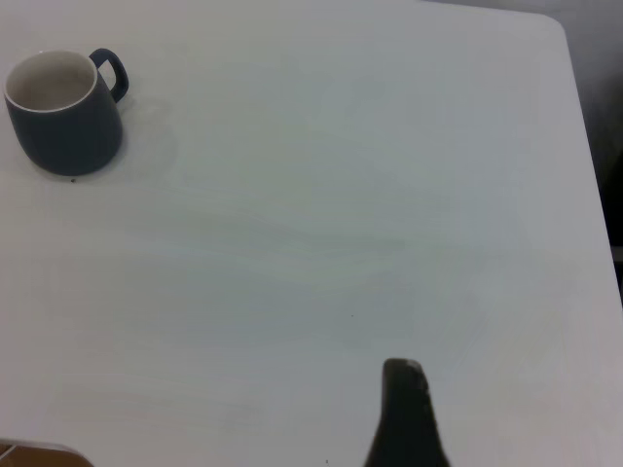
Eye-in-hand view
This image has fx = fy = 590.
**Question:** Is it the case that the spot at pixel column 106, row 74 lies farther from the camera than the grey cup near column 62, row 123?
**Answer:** Yes.

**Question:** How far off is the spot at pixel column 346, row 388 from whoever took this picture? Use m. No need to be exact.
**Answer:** ~0.49 metres.

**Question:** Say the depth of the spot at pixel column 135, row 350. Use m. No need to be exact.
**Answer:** ~0.50 metres.

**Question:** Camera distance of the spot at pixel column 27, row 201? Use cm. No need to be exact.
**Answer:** ~57 centimetres.

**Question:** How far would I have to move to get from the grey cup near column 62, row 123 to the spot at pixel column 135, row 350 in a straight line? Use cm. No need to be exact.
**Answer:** ~21 centimetres.

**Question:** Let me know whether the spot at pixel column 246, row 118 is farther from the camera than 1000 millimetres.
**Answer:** No.

